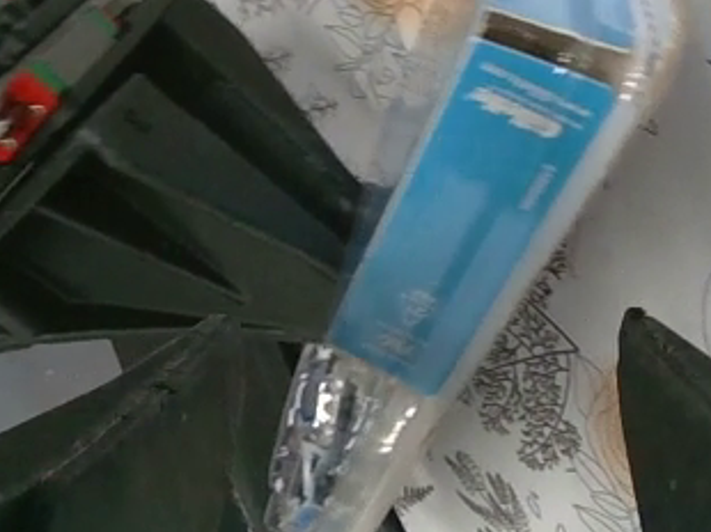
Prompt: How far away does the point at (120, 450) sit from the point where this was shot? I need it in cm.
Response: About 9.6 cm.

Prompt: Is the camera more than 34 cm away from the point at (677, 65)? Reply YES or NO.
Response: NO.

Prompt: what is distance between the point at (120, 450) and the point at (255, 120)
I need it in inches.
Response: About 4.3 in.

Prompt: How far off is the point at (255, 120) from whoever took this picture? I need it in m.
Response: About 0.193 m.

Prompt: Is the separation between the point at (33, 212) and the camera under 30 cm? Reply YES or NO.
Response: YES.

